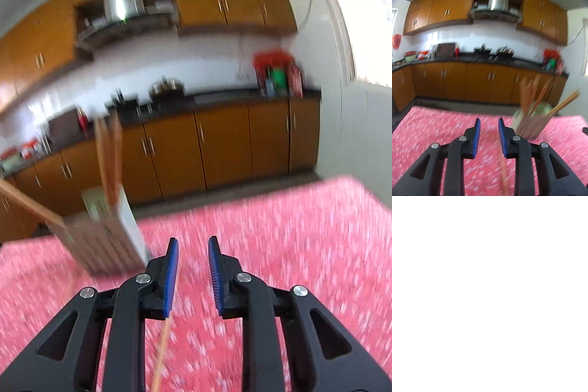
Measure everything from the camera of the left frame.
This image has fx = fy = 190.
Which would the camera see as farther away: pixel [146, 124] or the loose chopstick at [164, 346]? Pixel [146, 124]
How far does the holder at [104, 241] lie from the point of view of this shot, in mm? 250 millimetres
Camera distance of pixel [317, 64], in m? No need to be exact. 1.11 metres
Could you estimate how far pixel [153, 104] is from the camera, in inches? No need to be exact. 58 inches
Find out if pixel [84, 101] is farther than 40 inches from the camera Yes
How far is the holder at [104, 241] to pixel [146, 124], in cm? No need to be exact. 120 centimetres
